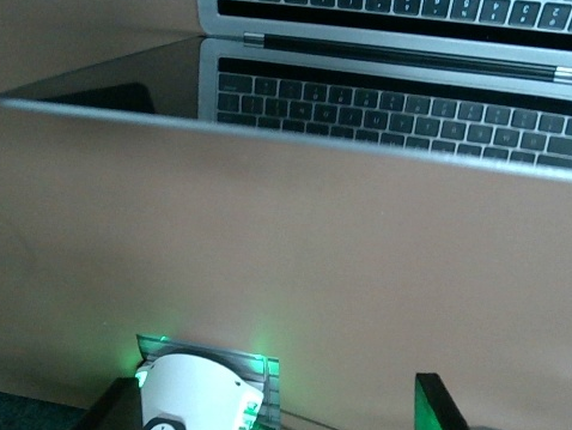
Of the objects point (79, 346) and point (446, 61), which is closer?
point (446, 61)

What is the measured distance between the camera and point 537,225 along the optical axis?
0.390 m

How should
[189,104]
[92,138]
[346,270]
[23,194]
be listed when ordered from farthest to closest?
[23,194], [346,270], [92,138], [189,104]

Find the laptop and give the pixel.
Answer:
[427,109]

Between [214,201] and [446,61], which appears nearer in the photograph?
[446,61]

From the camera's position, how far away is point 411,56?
32.2 centimetres

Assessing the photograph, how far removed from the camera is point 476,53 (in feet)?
1.015

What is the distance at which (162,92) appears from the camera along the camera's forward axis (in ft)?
0.670

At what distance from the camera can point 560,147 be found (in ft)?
0.585

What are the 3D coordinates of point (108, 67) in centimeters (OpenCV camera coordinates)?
(-9.2, -7.7, 24.4)

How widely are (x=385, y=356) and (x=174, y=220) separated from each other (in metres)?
0.292

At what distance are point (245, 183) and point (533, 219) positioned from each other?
0.256m

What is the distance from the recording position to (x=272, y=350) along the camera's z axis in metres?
0.591

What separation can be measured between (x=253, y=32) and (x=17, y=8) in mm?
195

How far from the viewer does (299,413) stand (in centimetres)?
67.9

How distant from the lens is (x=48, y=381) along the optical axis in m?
0.787

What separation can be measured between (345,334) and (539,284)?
217 millimetres

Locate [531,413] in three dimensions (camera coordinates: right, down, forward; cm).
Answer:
(30.5, 24.6, 55.7)
